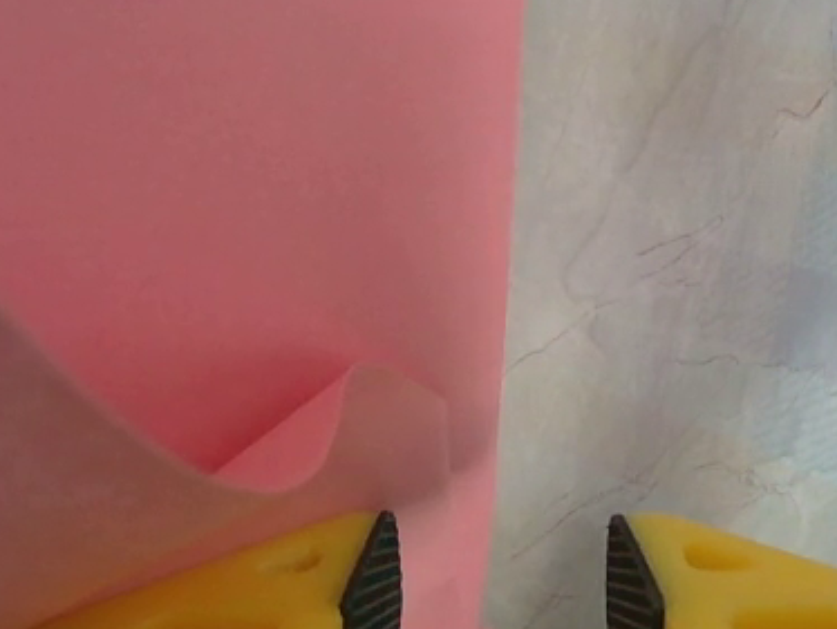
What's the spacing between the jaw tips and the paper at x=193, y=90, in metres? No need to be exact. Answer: 0.06 m
